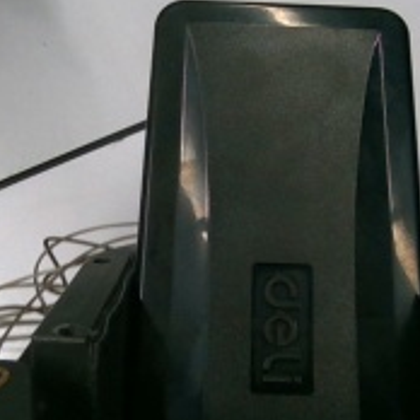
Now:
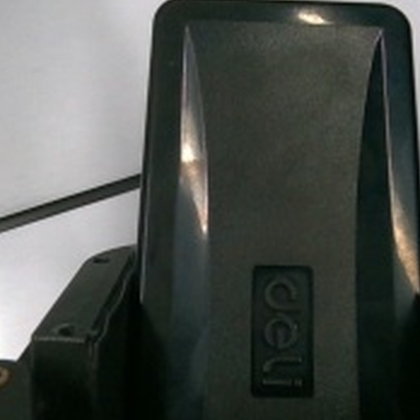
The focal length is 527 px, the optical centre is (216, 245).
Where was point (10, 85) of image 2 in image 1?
[10, 103]
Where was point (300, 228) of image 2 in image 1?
moved
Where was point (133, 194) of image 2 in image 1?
[95, 152]
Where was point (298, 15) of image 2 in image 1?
moved
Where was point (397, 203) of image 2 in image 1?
moved
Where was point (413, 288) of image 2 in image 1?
on the gripper
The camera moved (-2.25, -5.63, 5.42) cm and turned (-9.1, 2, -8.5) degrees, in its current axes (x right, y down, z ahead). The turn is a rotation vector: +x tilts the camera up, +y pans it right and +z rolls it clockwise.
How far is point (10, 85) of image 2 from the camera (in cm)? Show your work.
Same point in image 1: (10, 103)
Lens distortion: small
With the camera's turn undone = (10, 103) rotated by (9.1, -2, 8.5) degrees = (6, -28)
Shift in y = -28 - 85 = -113 px
Pixels from centre = -28 - 245 = -273 px
Depth = (focal length * move down - pixels from centre * move ahead) / shift = (527 * (-5.63) - (-273) * 5.42) / (-113) = (-2967.01 - (-1479.66)) / (-113) = -1487.35 / (-113) = 13.2 cm
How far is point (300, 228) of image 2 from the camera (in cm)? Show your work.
Same point in image 1: it moved, so can't triangulate
Depth ≈ 8.0 cm
